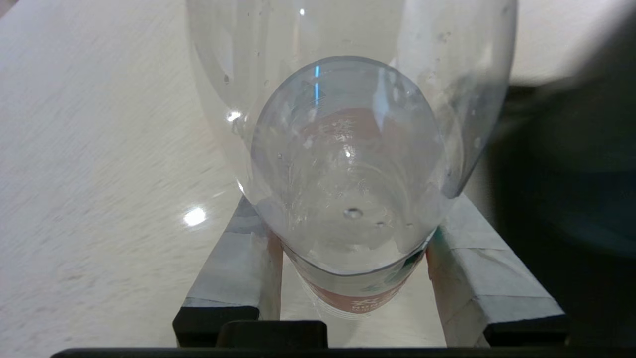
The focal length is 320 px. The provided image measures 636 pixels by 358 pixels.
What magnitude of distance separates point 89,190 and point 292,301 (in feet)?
0.688

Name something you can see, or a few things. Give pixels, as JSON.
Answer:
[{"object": "clear water bottle", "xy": [347, 164]}]

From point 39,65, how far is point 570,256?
56.2cm

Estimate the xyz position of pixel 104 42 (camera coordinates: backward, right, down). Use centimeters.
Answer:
(-39.2, -26.5, -17.2)

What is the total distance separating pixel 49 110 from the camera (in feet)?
1.119

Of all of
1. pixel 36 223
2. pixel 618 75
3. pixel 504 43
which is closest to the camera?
pixel 618 75

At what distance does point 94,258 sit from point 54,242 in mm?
42

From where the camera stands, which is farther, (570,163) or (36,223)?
(36,223)

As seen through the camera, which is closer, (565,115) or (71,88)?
(565,115)

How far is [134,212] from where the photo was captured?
0.890 ft

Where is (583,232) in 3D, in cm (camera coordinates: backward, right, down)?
(-23.0, 18.6, 3.5)

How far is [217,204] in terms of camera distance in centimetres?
26.9

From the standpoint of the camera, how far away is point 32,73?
373 millimetres

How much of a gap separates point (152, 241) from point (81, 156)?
0.422 ft

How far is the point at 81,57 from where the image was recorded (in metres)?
0.381

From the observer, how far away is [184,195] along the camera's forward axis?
276 mm

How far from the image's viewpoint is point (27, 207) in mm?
283

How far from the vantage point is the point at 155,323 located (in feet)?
0.742
